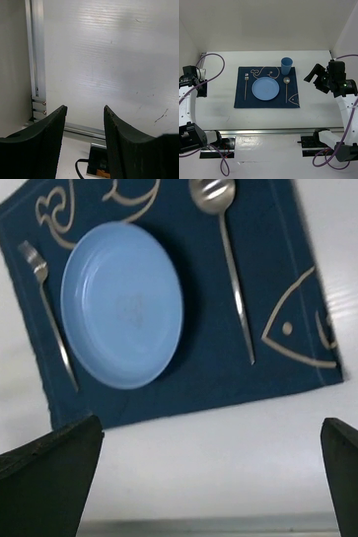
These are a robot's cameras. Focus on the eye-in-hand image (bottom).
Prompt: Relative to my gripper, is the plate near <122, 303> on the left or the right?
A: right
B: left
Response: B: left

Prompt: Would moving the gripper 100 mm in its pointing direction leave it still before the plate near <122, 303>?
A: Yes
B: No
Response: A: Yes

